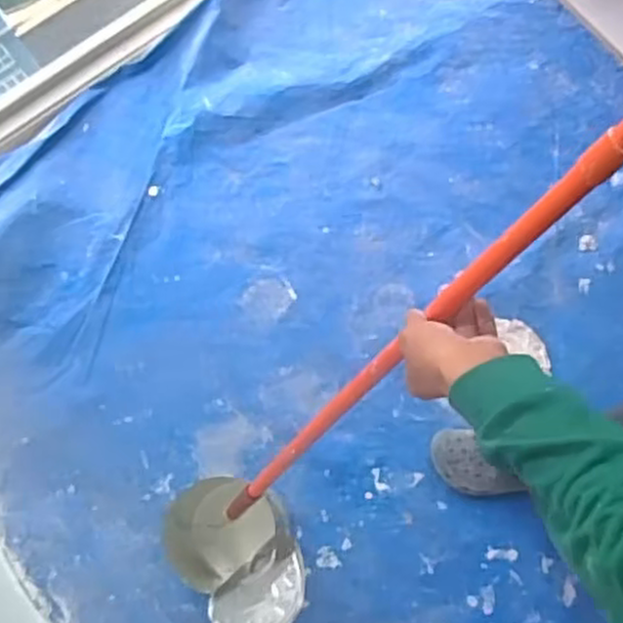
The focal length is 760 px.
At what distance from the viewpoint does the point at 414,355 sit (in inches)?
22.73

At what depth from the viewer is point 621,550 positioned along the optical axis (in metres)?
0.40

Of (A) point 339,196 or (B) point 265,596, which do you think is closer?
(B) point 265,596

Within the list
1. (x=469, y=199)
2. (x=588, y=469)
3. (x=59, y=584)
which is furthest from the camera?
(x=469, y=199)

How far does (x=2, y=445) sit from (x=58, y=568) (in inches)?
9.49

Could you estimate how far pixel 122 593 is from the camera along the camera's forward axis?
127.4 cm

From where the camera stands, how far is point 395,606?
4.087 feet

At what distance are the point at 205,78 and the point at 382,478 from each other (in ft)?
2.74

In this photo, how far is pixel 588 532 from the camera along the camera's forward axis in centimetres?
41.4

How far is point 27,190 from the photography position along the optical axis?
1.46 metres

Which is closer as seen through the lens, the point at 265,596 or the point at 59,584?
the point at 265,596

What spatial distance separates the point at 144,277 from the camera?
141.9cm

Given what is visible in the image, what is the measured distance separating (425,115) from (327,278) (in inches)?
15.01

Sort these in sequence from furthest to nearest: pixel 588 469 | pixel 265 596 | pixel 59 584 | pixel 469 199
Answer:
pixel 469 199 > pixel 59 584 > pixel 265 596 > pixel 588 469

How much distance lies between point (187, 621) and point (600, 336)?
2.826 feet

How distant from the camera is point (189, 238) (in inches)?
56.35

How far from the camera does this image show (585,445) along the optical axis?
44.9cm

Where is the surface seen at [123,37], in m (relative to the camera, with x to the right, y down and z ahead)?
(-0.370, -0.542, 1.527)

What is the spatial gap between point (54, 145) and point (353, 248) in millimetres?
616

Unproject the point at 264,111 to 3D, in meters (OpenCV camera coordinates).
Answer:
(-0.090, -0.385, 1.473)

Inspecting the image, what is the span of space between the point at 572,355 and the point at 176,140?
0.85 meters

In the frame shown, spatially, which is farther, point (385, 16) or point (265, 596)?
point (385, 16)

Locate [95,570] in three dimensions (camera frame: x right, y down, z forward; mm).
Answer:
(-358, 431, 1286)
